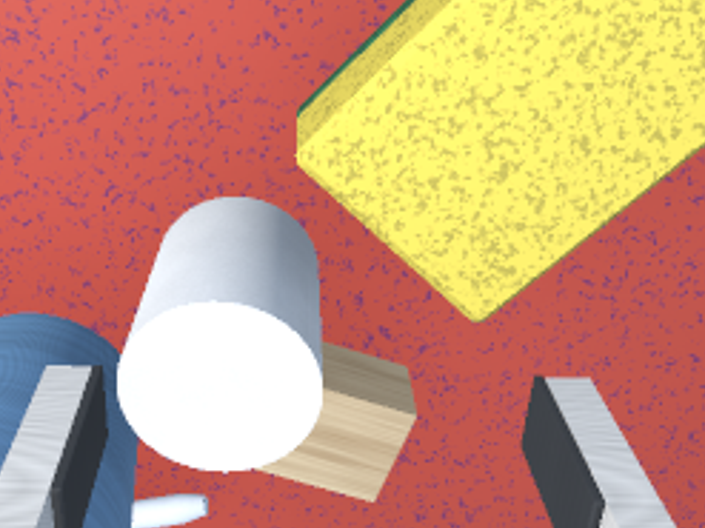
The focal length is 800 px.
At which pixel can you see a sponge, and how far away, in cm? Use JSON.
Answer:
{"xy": [558, 64], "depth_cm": 15.3}

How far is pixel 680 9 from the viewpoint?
0.150m

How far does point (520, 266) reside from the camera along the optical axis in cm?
17.3

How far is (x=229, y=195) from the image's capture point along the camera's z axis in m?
0.196

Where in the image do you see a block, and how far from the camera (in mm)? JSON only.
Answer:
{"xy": [352, 426], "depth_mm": 206}

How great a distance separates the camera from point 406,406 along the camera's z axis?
207 millimetres

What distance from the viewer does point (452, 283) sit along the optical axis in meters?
0.174

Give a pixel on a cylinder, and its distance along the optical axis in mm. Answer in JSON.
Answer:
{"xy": [226, 338], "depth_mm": 156}

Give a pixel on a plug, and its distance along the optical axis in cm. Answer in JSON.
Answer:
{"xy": [169, 512], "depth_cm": 23.4}
